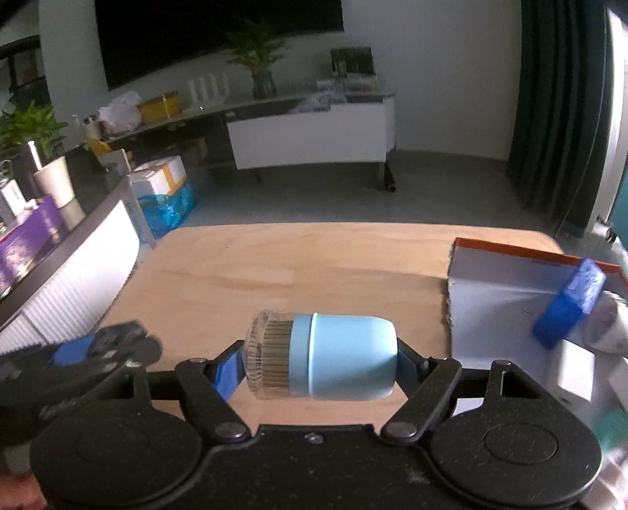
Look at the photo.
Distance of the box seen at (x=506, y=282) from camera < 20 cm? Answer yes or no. no
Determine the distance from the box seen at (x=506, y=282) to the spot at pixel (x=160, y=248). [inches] approximately 17.2 in
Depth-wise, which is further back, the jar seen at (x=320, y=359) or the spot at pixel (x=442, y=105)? the spot at pixel (x=442, y=105)
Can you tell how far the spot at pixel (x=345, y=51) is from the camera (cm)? approximately 102.5 cm
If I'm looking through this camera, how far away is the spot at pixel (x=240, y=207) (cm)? approximately 122.1 cm
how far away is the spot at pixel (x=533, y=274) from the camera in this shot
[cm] approximately 23.9 cm
